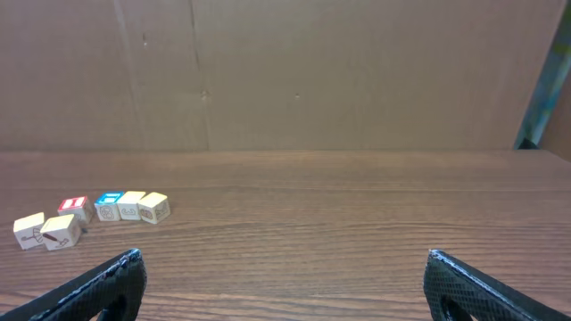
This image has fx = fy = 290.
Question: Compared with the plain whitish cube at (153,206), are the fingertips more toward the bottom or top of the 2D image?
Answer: The fingertips are nearer the bottom of the 2D image than the plain whitish cube at (153,206).

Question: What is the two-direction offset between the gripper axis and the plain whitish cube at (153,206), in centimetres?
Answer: Go 18.1 centimetres to the left and 15.4 centimetres down.

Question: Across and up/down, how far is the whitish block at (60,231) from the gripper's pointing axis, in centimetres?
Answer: The sideways and vertical offset from the gripper's axis to the whitish block at (60,231) is 28.0 centimetres to the left and 16.0 centimetres down.

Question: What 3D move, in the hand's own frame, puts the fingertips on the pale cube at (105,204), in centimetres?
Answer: In the tool frame, the offset from the fingertips to the pale cube at (105,204) is 25.3 centimetres to the left, 15.6 centimetres down and 27.0 centimetres forward.

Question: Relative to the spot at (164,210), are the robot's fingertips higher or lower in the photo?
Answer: The robot's fingertips are lower in the photo.

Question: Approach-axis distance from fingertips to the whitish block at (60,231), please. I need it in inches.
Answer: The whitish block at (60,231): 8.4 inches.

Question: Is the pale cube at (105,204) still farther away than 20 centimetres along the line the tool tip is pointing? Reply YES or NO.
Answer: YES

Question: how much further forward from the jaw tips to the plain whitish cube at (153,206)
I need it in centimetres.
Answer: Around 26.4 centimetres forward.

